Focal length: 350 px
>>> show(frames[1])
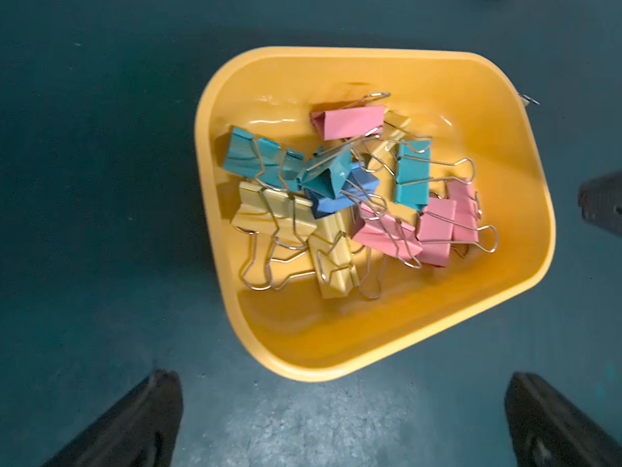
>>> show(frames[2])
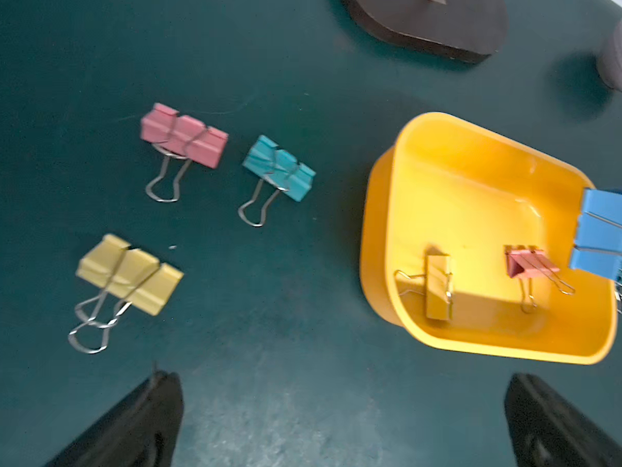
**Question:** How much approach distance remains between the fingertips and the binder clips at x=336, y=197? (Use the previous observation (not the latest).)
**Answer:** roughly 13.4 centimetres

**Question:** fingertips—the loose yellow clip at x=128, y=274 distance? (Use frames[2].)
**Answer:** roughly 17.3 centimetres

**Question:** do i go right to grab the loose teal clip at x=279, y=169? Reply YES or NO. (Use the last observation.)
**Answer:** NO

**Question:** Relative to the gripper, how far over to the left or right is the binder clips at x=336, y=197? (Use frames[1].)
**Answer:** 0.6 centimetres to the left

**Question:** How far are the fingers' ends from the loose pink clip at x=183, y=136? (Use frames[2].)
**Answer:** roughly 20.1 centimetres

